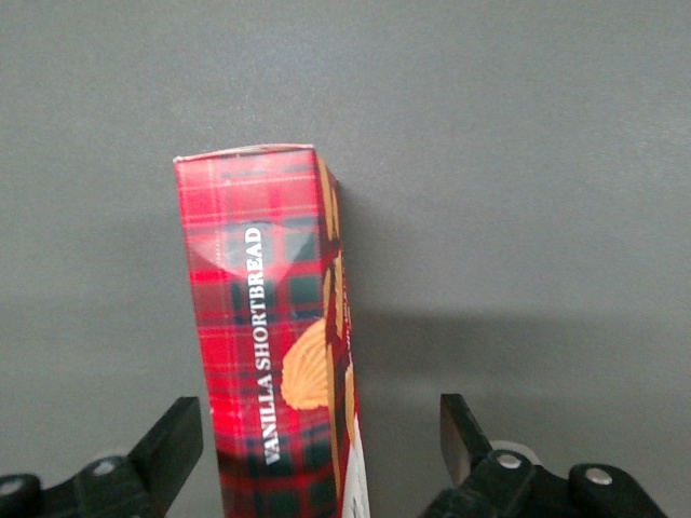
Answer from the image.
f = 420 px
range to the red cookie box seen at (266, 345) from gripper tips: 58 millimeters
